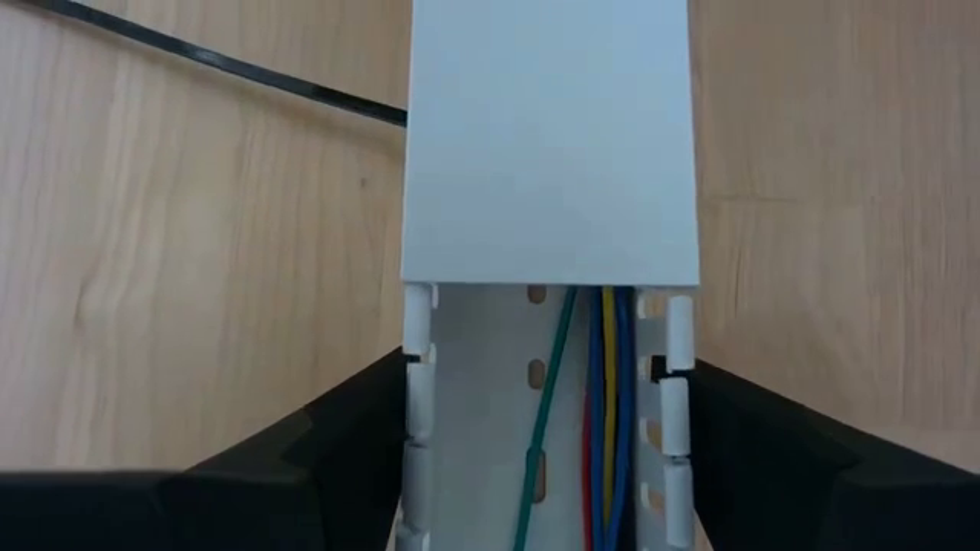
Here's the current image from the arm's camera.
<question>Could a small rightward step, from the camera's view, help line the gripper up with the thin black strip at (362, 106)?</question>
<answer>No</answer>
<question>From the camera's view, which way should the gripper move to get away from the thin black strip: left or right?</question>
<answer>Right</answer>
